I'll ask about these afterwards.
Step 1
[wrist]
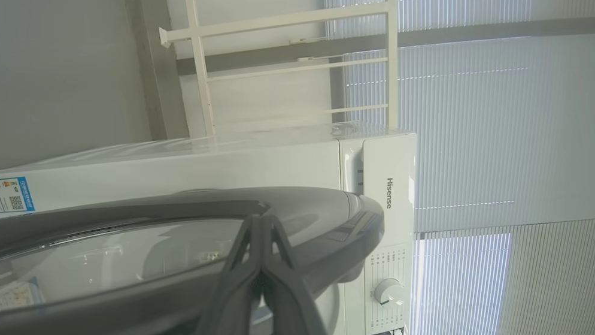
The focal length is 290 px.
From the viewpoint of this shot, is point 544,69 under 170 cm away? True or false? True
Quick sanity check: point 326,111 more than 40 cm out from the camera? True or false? True
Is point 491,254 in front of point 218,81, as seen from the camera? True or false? False
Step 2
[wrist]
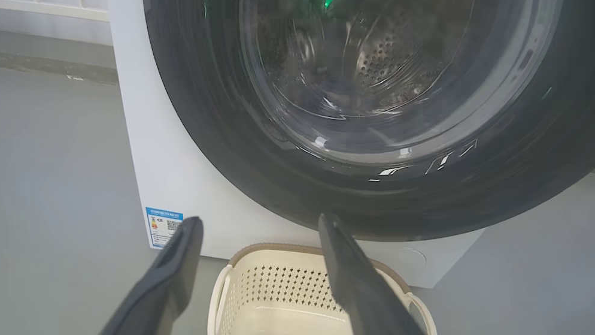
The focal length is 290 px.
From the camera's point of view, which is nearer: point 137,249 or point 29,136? Point 137,249
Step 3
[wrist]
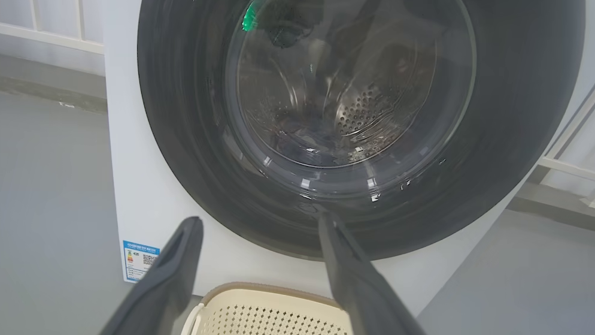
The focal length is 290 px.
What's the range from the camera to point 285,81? ~39.7 cm
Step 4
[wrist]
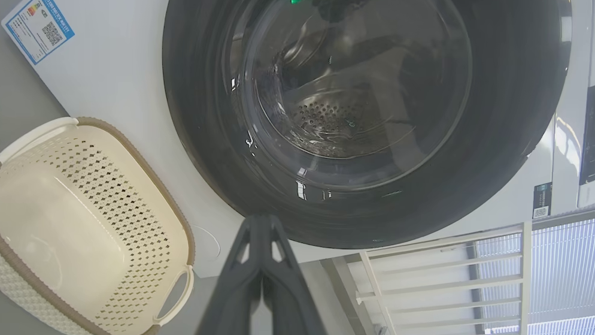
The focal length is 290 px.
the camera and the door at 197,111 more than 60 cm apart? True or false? False
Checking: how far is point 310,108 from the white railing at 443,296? ~161.1 cm
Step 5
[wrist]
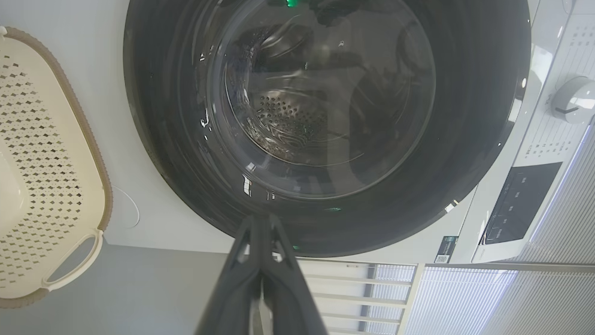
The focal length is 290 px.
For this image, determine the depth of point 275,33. ~39.0 cm
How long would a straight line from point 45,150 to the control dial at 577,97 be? ~70.5 cm
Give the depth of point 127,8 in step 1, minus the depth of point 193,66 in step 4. 50.6 cm
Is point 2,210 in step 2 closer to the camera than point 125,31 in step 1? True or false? True
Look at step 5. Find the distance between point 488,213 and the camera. ~47.1 cm
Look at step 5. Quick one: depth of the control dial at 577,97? ~37.1 cm
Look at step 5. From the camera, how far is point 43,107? ~36.0 cm
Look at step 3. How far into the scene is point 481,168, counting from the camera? ~37.7 cm
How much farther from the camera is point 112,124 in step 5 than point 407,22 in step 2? 8.5 cm
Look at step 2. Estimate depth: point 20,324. ~37.0 cm
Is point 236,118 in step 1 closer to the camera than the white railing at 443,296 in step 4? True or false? True
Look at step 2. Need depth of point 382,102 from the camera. ~40.0 cm
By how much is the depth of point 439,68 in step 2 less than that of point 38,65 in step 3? 59.3 cm
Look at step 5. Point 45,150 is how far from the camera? ~39.0 cm
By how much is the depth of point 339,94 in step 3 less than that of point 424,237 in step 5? 9.5 cm
